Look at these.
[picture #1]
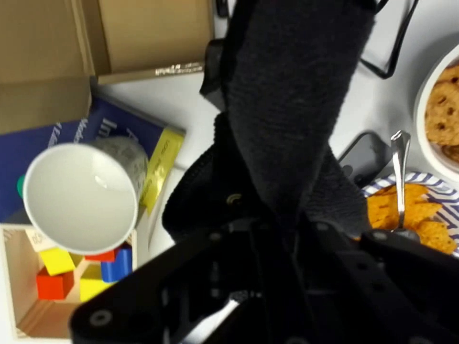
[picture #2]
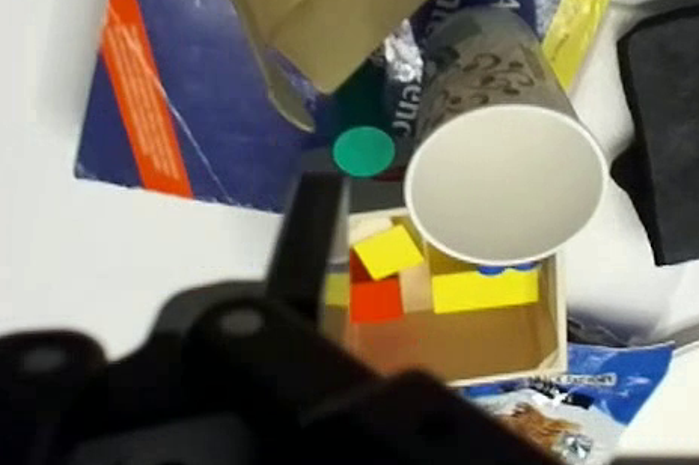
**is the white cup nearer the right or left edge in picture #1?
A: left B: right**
A: left

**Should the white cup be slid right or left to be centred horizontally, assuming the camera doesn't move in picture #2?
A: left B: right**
A: left

